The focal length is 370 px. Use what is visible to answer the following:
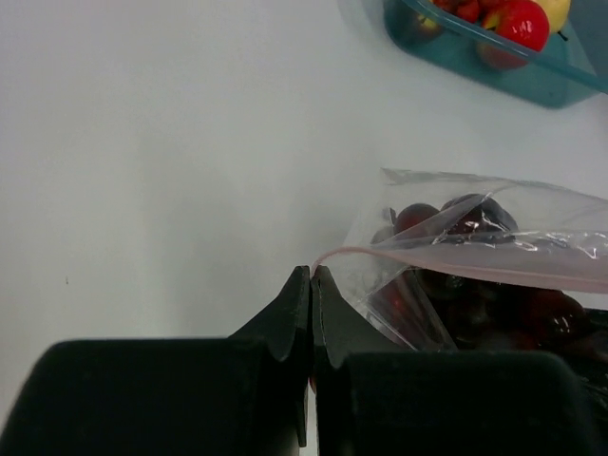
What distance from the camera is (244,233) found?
35.5cm

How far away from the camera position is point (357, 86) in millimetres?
441

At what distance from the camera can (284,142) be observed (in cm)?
39.4

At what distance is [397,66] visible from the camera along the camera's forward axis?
1.534 ft

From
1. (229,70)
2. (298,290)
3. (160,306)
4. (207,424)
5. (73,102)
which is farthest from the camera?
(229,70)

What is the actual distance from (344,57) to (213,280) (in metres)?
0.31

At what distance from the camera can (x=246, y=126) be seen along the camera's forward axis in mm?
388

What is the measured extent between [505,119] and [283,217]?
0.34 m

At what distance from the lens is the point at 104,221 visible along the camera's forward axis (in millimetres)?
325

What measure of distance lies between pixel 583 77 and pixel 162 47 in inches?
18.76

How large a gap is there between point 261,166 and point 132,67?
0.16 metres

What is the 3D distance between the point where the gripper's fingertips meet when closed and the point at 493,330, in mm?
76

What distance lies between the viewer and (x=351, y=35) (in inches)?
18.17

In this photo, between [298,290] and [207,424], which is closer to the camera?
[207,424]

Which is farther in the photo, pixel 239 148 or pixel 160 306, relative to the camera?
pixel 239 148

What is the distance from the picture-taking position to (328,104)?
42.3 centimetres

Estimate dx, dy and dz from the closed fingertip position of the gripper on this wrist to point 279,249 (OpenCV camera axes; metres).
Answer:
(-0.029, 0.001, 0.211)

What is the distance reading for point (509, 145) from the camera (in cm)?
48.0

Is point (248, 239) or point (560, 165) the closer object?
point (248, 239)

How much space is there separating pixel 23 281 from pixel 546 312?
0.36 m

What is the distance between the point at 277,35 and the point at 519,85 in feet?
1.04

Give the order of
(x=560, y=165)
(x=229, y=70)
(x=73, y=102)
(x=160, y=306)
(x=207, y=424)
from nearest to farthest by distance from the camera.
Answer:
(x=207, y=424), (x=160, y=306), (x=73, y=102), (x=229, y=70), (x=560, y=165)

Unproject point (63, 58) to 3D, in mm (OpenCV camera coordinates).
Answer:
(-239, -165, 356)

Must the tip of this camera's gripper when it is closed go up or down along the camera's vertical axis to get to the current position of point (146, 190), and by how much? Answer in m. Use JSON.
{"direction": "up", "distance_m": 0.054}

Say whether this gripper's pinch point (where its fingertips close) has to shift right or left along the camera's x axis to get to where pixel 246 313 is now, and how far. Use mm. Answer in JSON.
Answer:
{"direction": "left", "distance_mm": 57}

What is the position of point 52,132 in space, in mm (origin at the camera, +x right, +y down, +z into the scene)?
(-233, -88, 334)

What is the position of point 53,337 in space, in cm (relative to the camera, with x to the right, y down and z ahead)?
(-20.3, 8.7, 29.1)
